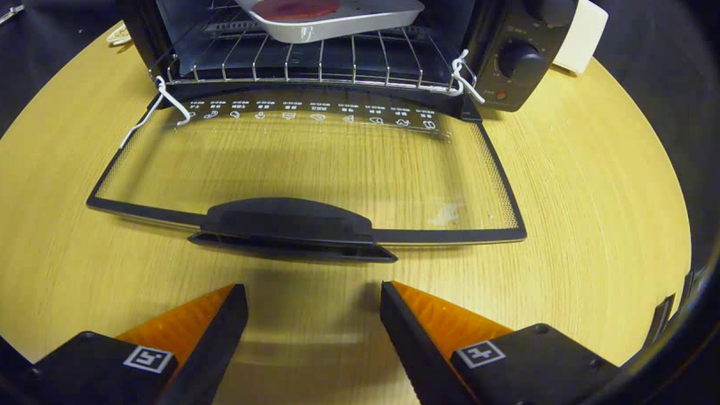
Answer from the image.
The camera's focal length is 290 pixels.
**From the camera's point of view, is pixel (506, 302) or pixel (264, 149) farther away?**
Pixel (264, 149).

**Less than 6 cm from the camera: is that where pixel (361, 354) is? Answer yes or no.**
No.

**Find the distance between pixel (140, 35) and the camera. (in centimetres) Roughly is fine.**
14 cm.

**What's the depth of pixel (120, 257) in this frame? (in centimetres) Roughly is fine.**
15 cm.

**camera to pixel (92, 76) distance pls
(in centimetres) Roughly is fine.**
25 cm.

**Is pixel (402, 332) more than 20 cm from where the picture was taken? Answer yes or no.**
No.

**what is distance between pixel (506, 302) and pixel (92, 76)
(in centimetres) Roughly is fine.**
57 cm.

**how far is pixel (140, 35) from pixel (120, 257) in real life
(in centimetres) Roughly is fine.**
20 cm.

